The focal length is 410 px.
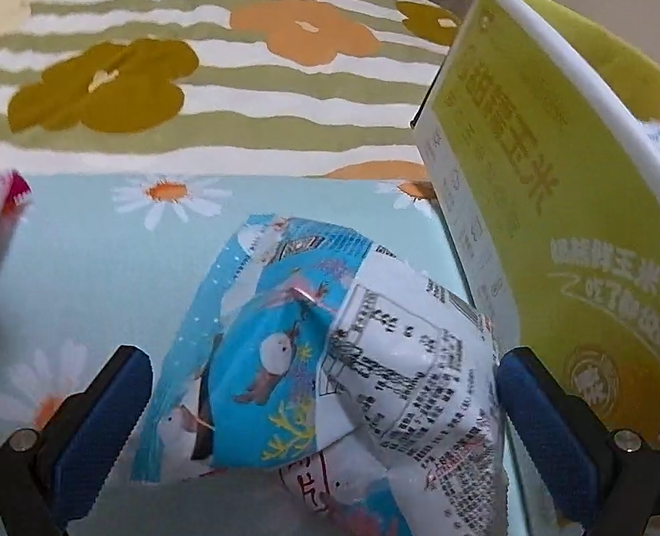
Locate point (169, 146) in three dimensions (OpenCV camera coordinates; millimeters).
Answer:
(-189, -141, 442)

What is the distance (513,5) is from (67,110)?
512 millimetres

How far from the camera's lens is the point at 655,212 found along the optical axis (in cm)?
9.1

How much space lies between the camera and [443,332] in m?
0.102

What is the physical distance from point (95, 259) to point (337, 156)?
0.383 metres

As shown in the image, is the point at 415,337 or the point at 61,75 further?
the point at 61,75

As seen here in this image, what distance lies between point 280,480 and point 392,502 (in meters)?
0.056

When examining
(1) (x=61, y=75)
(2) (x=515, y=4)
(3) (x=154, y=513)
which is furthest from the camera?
(1) (x=61, y=75)

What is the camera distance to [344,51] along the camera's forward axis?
0.680 metres

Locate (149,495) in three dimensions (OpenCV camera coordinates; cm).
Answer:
(-6.2, 8.1, 11.7)

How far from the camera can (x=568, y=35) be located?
0.201 meters

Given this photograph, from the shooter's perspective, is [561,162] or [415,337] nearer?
[415,337]

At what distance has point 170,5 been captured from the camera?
2.077ft

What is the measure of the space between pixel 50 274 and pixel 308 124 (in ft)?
1.457

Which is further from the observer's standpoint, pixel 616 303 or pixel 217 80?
pixel 217 80

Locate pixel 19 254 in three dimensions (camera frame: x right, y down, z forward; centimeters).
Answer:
(-14.0, -0.3, 14.7)

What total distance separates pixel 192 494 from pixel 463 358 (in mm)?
102

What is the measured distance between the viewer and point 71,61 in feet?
1.565

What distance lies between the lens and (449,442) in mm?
91

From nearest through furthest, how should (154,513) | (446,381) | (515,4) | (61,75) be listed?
1. (446,381)
2. (154,513)
3. (515,4)
4. (61,75)

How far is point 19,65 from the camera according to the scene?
0.443 metres

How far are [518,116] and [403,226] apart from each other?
9.3cm

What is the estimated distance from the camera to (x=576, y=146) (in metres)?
0.122
